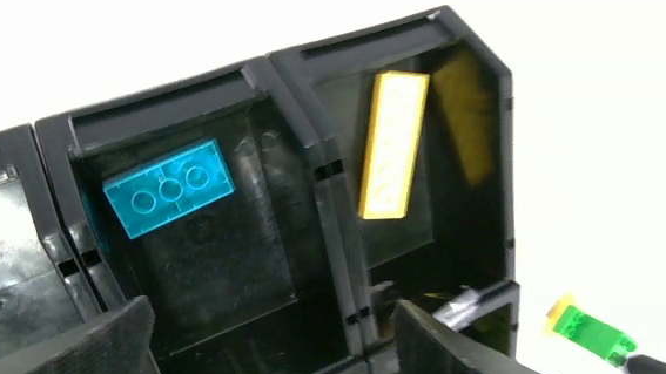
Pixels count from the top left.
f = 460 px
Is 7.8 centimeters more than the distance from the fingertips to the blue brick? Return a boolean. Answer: false
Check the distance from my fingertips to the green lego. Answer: Around 41.0 centimeters to the green lego.
